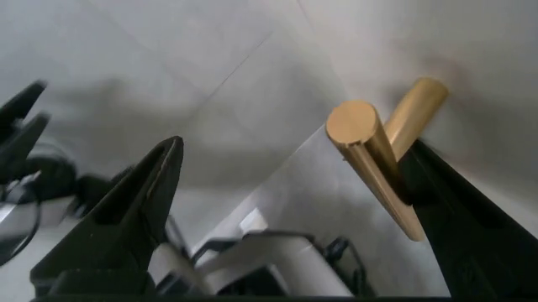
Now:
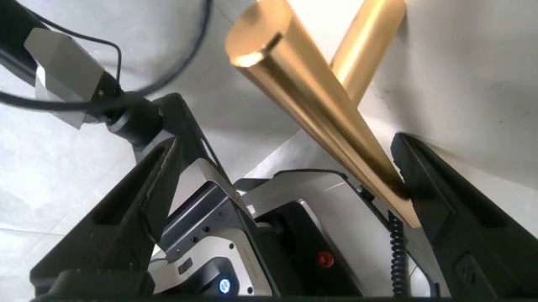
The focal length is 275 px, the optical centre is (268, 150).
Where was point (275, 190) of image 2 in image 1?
[242, 256]
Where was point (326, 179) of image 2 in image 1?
[294, 243]
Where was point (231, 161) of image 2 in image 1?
[202, 213]
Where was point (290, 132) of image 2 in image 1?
[260, 180]
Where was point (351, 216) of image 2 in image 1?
[319, 282]
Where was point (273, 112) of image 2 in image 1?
[241, 165]
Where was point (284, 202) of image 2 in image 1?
[254, 267]
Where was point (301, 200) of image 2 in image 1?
[270, 265]
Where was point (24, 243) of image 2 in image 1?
out of view
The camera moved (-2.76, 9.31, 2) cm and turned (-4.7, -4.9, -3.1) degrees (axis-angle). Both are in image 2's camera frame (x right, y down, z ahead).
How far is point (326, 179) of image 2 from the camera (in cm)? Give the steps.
In image 1: (294, 243)
Lens distortion: small
Without the rotation = (294, 243) rotated by (4.7, 4.9, 3.1) degrees = (313, 221)
Disparity in y = 221 − 179 = 42 px
Pixels from centre = 221 − 150 = 71 px
Depth = (focal length × move down − pixels from centre × move ahead) / disparity = (275 × 9.31 − 71 × 2) / 42 = (2560.25 − 142) / 42 = 2418.25 / 42 = 57.6 cm
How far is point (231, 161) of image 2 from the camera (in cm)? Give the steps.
In image 1: (202, 213)
Lens distortion: small
Without the rotation = (202, 213) rotated by (4.7, 4.9, 3.1) degrees = (225, 186)
Disparity in y = 186 − 161 = 25 px
Pixels from centre = 186 − 150 = 36 px
Depth = (focal length × move down − pixels from centre × move ahead) / disparity = (275 × 9.31 − 36 × 2) / 25 = (2560.25 − 72) / 25 = 2488.25 / 25 = 99.5 cm
